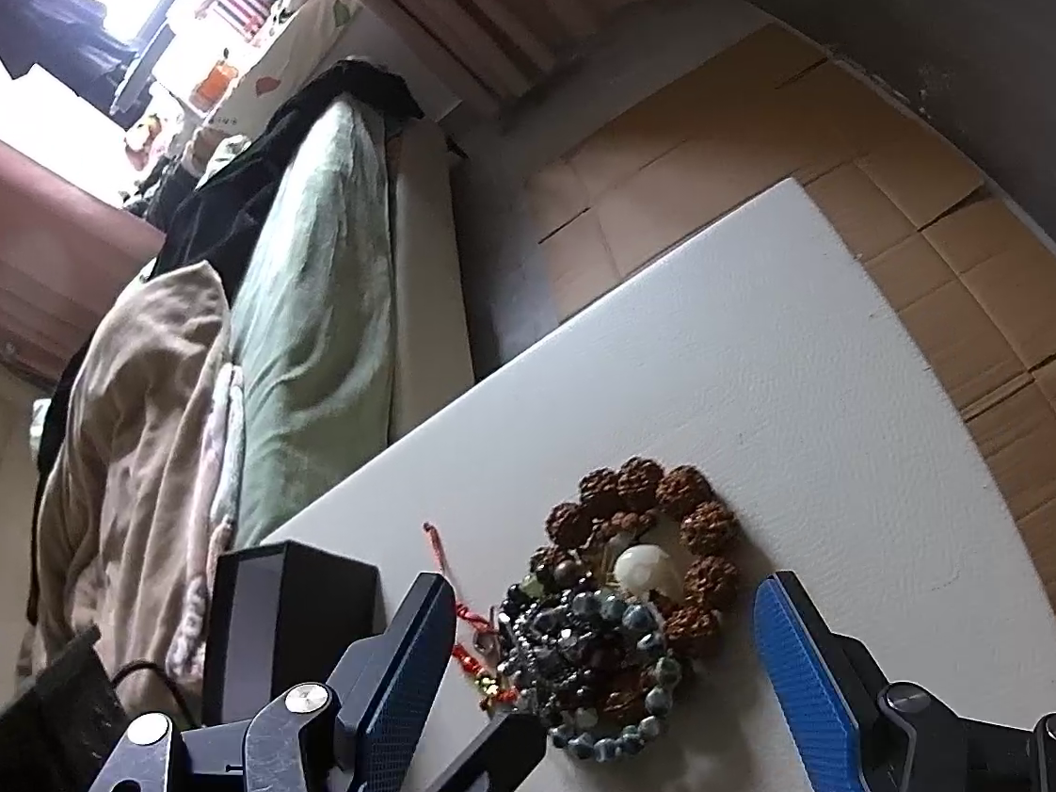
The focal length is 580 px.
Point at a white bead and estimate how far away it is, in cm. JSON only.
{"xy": [642, 569], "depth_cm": 19.0}
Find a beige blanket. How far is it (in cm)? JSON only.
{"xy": [120, 492], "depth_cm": 49.7}
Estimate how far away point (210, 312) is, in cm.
61.5
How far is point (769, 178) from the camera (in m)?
0.83
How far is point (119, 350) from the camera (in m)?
0.54
